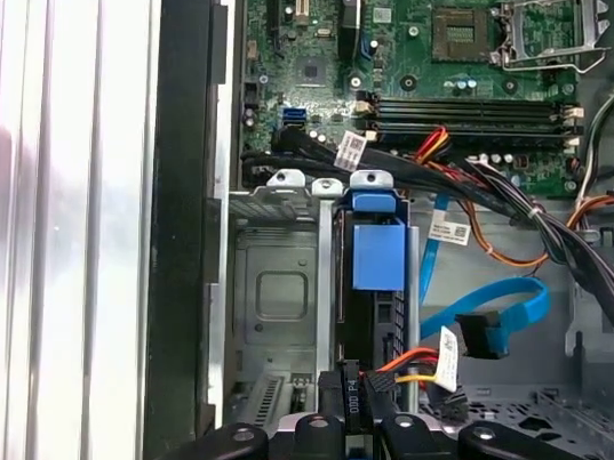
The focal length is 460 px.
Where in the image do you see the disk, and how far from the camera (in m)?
(376, 256), 0.182 m

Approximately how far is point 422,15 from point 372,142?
109 millimetres

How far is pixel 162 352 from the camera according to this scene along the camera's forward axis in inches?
6.48

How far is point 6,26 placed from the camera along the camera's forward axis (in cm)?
35.2

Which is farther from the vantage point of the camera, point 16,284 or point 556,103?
point 16,284

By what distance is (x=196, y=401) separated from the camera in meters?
0.17

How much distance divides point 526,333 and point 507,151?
0.14 m

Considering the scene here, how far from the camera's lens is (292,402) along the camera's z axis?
0.885ft

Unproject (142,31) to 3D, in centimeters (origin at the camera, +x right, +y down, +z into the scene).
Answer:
(-12.8, -15.5, 35.1)

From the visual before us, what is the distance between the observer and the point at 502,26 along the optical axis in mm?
324

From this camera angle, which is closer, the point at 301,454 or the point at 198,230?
the point at 301,454

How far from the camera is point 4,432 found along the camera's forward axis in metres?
0.34

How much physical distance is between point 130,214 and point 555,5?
35.5 centimetres

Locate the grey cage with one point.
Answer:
(272, 296)

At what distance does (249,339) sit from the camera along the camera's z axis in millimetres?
332

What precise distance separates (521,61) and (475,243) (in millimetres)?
137

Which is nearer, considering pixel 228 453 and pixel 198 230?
pixel 228 453

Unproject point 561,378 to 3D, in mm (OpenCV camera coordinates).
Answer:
(189, 110, 329)

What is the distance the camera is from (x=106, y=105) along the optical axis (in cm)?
34.9
